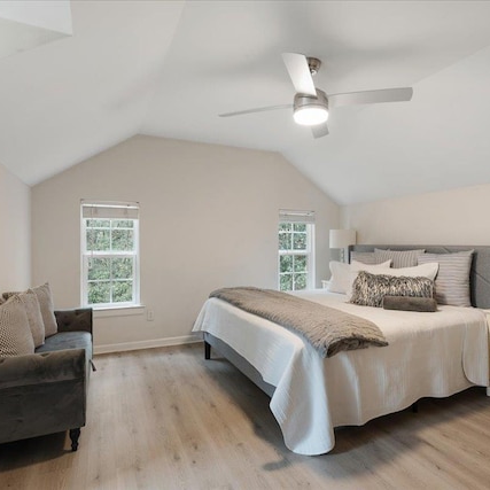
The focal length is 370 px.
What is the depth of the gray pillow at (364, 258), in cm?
447.7
